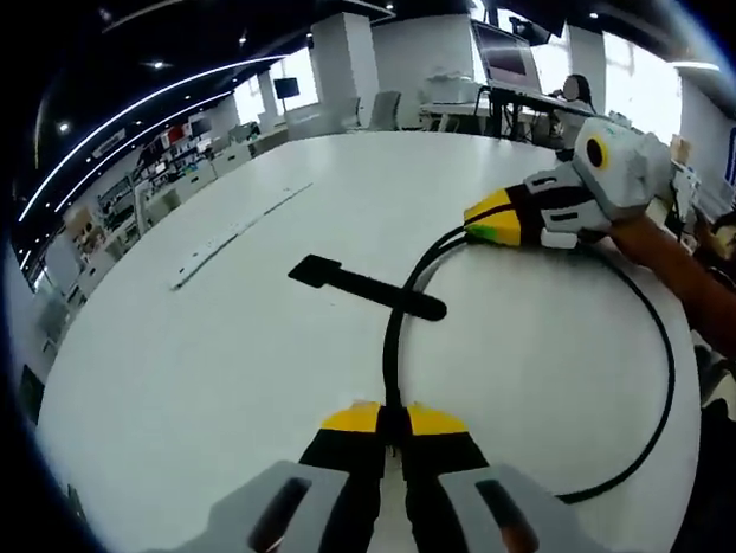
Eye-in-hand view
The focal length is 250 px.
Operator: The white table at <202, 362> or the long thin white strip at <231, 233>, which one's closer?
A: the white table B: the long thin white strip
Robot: A
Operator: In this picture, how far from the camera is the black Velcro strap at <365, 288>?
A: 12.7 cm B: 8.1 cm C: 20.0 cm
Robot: C
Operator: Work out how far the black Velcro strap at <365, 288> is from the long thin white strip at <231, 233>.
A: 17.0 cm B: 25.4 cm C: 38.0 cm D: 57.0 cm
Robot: B
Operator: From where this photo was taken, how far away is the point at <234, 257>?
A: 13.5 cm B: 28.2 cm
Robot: B
